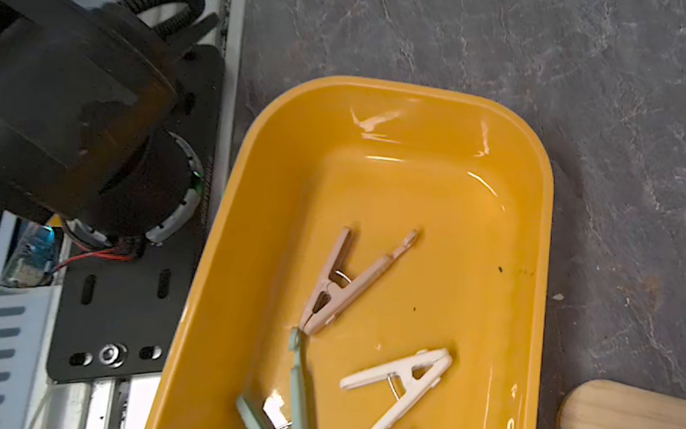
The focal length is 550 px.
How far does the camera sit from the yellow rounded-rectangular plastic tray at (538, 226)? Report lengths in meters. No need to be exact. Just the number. 0.27
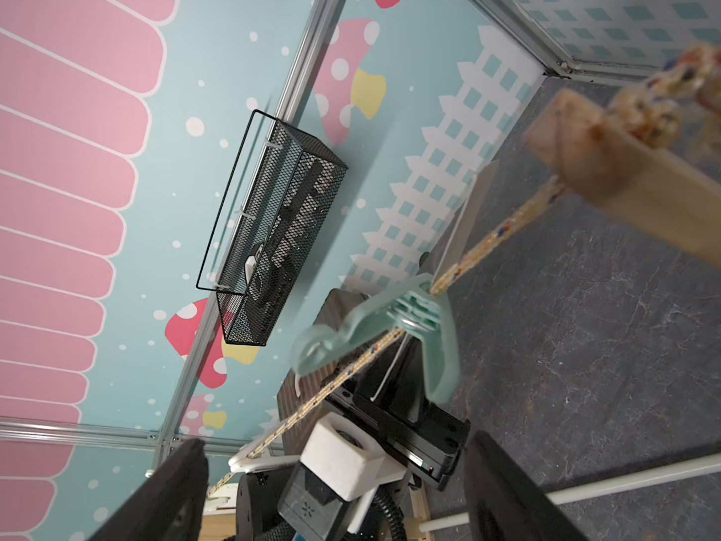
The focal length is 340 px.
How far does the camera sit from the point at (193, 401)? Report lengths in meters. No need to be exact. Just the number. 0.90
